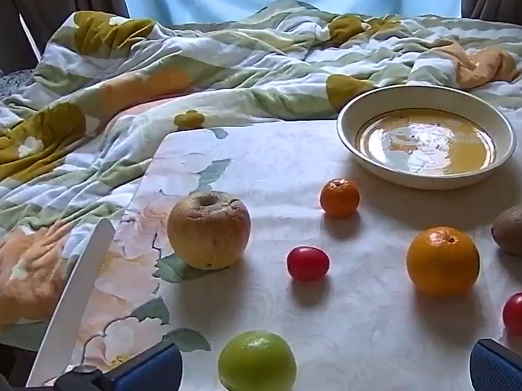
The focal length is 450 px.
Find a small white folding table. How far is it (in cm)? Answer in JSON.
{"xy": [73, 298], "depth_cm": 33.5}
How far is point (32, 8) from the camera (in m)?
1.24
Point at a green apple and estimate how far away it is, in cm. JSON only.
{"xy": [257, 367], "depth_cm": 27.0}
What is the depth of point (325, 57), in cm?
113.3
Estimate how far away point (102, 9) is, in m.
1.32
